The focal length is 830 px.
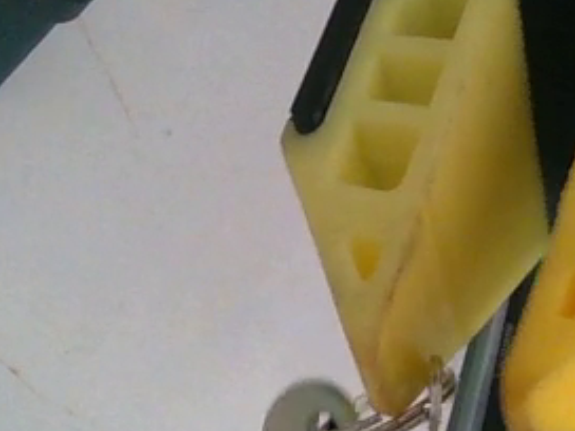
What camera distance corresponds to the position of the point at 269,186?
418 mm

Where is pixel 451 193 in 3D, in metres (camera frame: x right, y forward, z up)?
(0.022, 0.108, 0.003)

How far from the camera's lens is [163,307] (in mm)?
348

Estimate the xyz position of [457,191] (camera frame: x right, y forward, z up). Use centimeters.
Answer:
(2.3, 11.0, 0.3)

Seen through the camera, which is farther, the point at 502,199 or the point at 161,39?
the point at 161,39

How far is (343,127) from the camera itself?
4.44 inches

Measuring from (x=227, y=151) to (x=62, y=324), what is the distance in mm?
129

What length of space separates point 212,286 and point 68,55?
11.4cm

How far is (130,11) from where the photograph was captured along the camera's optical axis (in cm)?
40.7

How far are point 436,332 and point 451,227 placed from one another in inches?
0.56

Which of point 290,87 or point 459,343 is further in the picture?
point 290,87

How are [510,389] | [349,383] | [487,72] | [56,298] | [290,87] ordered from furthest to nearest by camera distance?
[290,87], [349,383], [56,298], [487,72], [510,389]

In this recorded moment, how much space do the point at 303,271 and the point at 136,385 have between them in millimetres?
113

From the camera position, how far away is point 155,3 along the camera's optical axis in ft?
1.38

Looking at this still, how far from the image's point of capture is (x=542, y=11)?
12.9cm

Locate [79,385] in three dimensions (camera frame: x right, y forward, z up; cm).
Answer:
(-7.3, 31.0, -6.1)

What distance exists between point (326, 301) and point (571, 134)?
275 mm

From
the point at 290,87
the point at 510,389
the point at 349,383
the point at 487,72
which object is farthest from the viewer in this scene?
the point at 290,87

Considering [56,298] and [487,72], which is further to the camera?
[56,298]

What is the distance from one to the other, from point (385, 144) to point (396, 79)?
0.01 metres

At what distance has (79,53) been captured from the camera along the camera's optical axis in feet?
1.23

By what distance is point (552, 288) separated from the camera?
3.44 inches

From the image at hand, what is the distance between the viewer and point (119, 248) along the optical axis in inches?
13.61
